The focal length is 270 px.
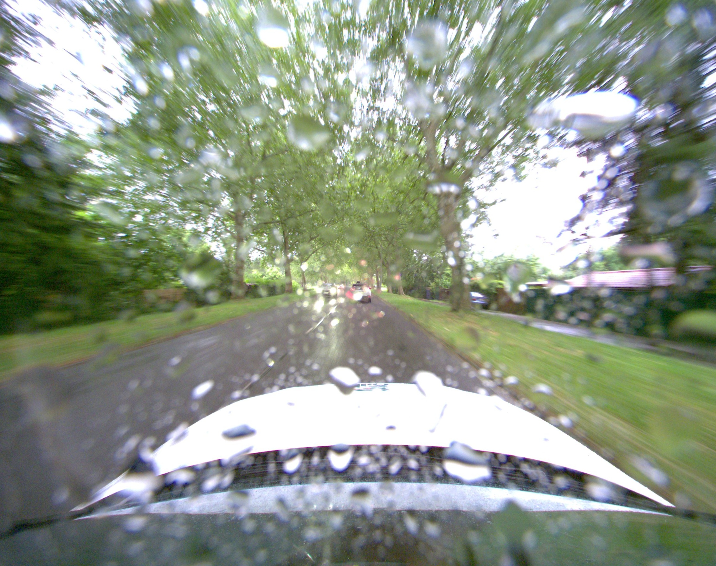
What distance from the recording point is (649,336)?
8837 mm

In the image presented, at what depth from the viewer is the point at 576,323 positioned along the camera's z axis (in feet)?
40.1

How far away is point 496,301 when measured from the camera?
21773 mm

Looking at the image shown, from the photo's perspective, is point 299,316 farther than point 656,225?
Yes

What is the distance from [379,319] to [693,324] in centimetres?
1032

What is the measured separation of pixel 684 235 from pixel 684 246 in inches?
25.0

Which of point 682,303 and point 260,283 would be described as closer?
point 682,303

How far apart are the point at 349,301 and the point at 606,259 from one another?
4471 cm

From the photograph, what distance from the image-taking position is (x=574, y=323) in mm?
12225

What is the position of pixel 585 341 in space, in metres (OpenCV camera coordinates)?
(5.75, 1.53, 6.93)

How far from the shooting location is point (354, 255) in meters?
52.1

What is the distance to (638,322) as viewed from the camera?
10.4 m

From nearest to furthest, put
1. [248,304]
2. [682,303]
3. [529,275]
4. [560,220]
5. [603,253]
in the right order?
[682,303] < [560,220] < [248,304] < [529,275] < [603,253]

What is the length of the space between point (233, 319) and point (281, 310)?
3654 millimetres

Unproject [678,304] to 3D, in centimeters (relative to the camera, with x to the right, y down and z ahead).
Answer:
(1075, 77, 912)

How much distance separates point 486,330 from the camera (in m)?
7.99

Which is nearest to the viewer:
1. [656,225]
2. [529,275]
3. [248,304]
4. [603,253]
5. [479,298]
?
[656,225]

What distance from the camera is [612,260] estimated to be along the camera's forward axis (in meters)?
41.4

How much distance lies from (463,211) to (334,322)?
233 inches

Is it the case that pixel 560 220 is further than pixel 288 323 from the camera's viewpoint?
Yes

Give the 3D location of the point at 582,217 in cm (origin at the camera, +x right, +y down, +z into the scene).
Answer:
(1107, -318, 1352)

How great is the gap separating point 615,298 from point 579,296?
1.92 m

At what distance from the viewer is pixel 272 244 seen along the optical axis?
4117cm
